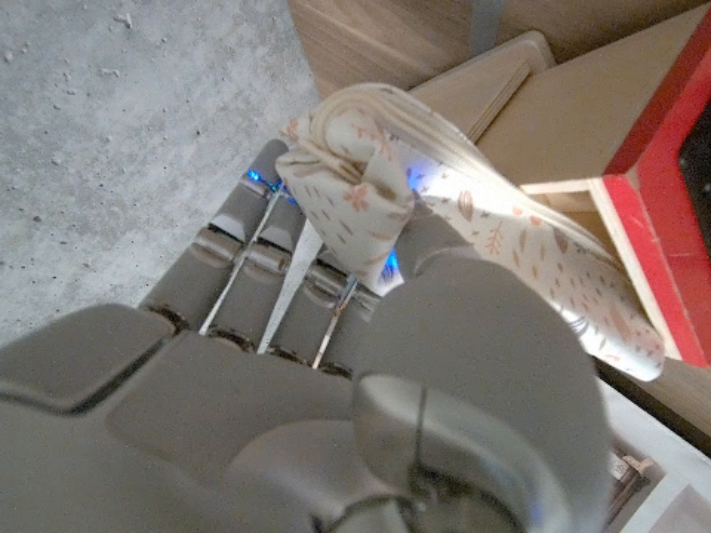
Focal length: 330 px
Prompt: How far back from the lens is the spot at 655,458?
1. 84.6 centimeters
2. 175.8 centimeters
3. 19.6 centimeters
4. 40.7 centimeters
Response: 4. 40.7 centimeters

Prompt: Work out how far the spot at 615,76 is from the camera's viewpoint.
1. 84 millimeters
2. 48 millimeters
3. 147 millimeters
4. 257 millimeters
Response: 3. 147 millimeters

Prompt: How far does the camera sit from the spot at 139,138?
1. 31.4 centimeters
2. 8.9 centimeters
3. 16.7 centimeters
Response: 1. 31.4 centimeters

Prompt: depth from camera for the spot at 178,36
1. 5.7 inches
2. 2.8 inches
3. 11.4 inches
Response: 3. 11.4 inches

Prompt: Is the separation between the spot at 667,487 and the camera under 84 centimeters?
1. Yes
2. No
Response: 1. Yes

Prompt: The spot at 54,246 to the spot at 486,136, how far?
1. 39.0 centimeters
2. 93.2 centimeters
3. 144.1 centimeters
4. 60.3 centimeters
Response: 1. 39.0 centimeters

